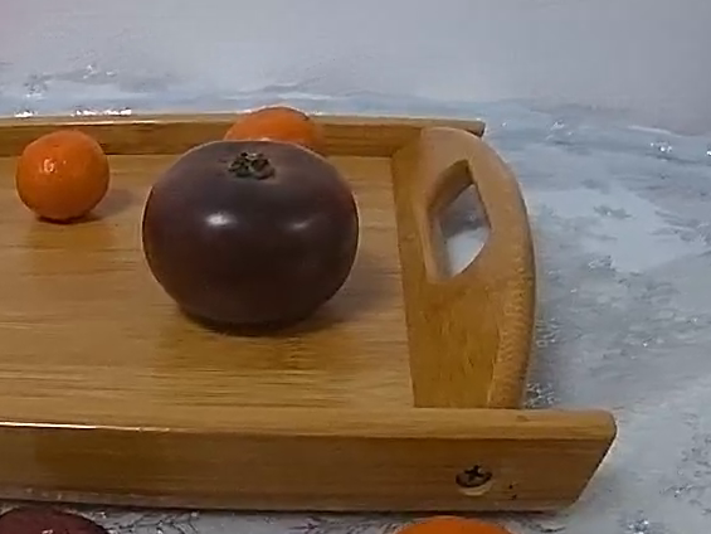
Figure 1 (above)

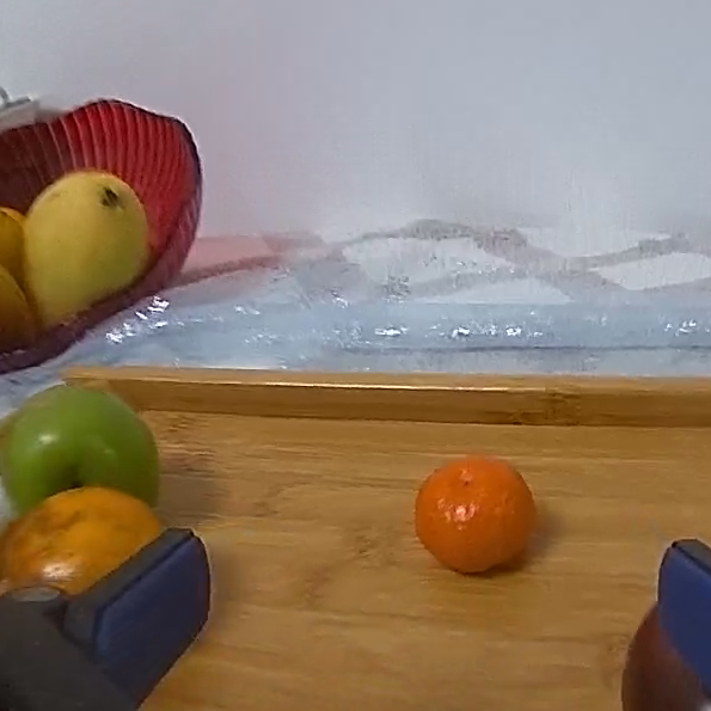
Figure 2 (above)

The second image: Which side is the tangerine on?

Right.

